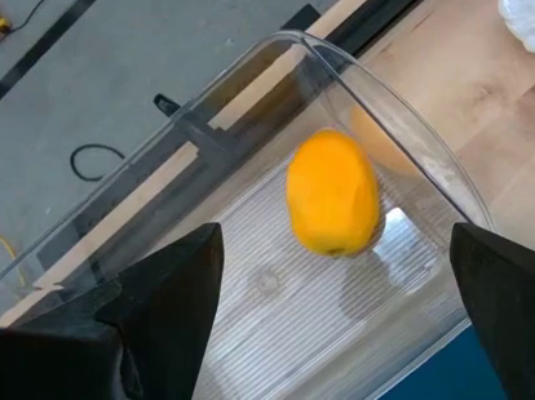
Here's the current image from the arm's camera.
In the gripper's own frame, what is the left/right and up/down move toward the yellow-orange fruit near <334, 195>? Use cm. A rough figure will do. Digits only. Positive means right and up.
[1, -3]
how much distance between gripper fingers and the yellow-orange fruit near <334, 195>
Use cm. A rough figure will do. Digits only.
12
